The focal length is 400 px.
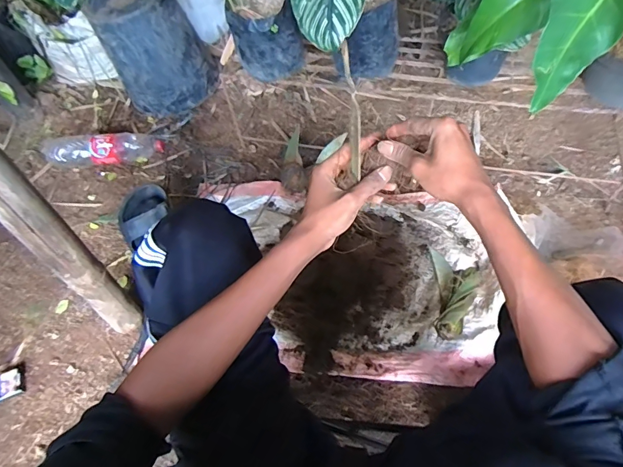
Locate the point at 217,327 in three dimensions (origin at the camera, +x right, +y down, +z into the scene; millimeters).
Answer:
(-96, 97, 422)

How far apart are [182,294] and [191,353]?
8.9 centimetres

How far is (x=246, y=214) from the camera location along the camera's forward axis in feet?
3.585

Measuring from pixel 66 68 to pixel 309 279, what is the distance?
1.210 meters

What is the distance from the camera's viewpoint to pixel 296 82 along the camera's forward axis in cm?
139.1

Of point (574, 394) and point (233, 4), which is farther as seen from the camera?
point (233, 4)

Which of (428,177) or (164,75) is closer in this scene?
(428,177)

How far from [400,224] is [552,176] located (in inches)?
18.28

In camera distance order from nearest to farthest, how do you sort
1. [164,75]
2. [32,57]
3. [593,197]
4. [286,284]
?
[286,284] → [593,197] → [164,75] → [32,57]

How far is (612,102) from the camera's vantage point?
0.760 meters

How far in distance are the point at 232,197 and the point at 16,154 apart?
0.816 metres

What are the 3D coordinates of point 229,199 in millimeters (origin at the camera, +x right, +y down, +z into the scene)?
(-221, -92, 1117)

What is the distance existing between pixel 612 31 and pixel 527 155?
0.702m

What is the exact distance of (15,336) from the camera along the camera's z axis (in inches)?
37.87

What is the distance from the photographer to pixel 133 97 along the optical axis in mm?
1377

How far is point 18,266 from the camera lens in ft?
3.509

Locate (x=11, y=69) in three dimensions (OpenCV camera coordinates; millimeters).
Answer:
(-1028, -566, 1463)

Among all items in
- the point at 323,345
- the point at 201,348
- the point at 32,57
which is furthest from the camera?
the point at 32,57

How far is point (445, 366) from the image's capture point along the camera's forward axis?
2.691ft

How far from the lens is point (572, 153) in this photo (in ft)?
3.747

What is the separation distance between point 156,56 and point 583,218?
1.294 meters

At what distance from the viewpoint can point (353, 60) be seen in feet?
2.868

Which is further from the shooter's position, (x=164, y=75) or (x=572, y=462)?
(x=164, y=75)
